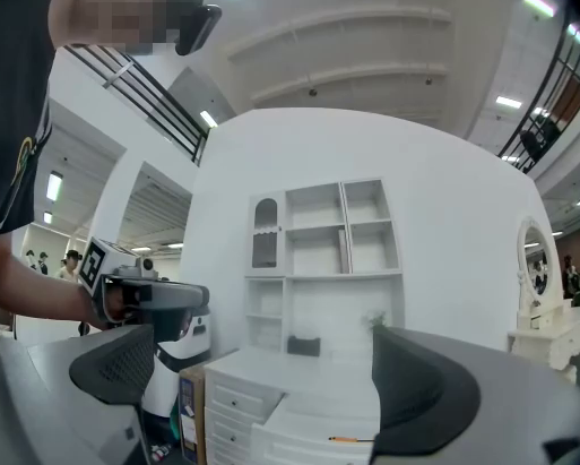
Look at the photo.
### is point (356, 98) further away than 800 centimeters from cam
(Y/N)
N.

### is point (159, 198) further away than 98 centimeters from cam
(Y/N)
Y.

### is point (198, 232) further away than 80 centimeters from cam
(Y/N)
Y.

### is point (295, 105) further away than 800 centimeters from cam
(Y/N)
N.

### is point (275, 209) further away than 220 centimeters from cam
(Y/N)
N.

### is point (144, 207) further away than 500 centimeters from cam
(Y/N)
N.

